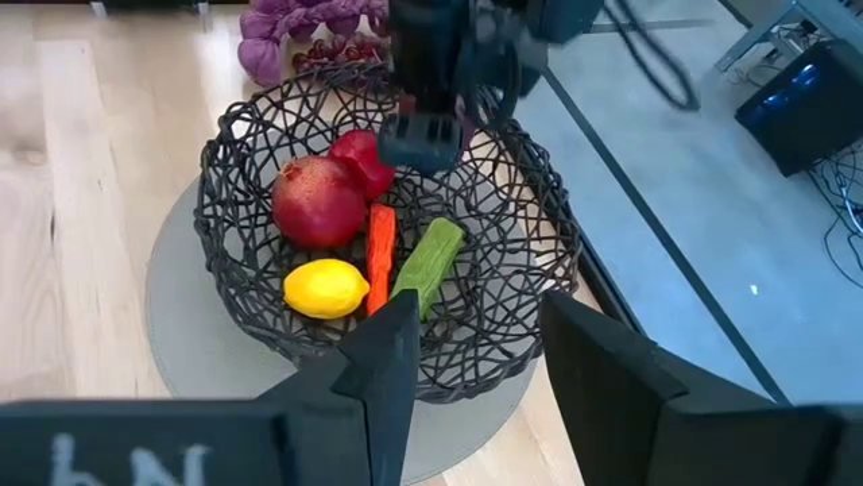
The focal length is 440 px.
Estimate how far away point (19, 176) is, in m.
0.382
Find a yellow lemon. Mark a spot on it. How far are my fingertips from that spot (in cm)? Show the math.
Where the fingertips would meet: at (474, 314), depth ~ 10.9 cm
Yellow lemon: at (325, 286), depth ~ 35.4 cm
Forward = object depth - fingertip depth = 35.4 - 10.9 = 24.5 cm
Right of the fingertips ~ -9.7 cm
Down from the fingertips ~ 2.0 cm
Total distance = sqrt(forward**2 + right**2 + down**2) = sqrt(24.5**2 + (-9.7)**2 + 2.0**2) = 26.4 cm
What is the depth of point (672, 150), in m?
2.291
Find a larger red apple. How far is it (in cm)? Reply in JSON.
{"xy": [320, 200], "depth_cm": 36.4}
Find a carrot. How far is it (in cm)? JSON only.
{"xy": [382, 254], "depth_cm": 40.0}
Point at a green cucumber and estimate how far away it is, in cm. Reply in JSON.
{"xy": [425, 265], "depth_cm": 39.5}
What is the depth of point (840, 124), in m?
2.306
